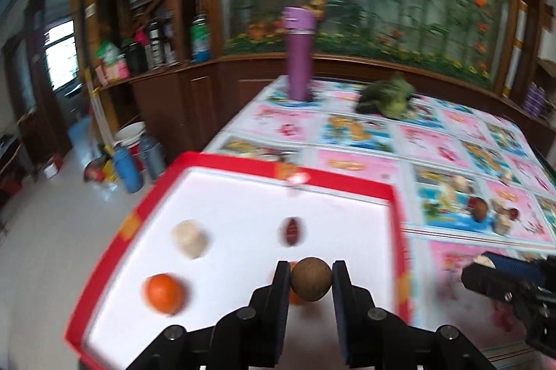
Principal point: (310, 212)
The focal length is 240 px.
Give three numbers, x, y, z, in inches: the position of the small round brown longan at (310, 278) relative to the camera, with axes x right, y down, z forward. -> 0.0, 1.2, 4.2
